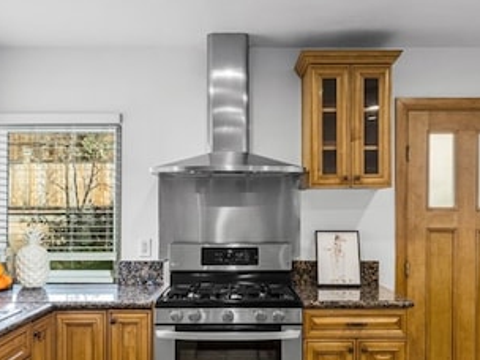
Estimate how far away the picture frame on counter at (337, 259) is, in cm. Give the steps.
Edges: (337, 230), (337, 287)
True size ≈ 36.2 cm
Size in pixels = 287 − 230 = 57 px
Focal length ≈ 600 px
Distance from the camera = focal length × true size ÷ size in pixels = 600 × 36.2 ÷ 57 = 381.1 cm
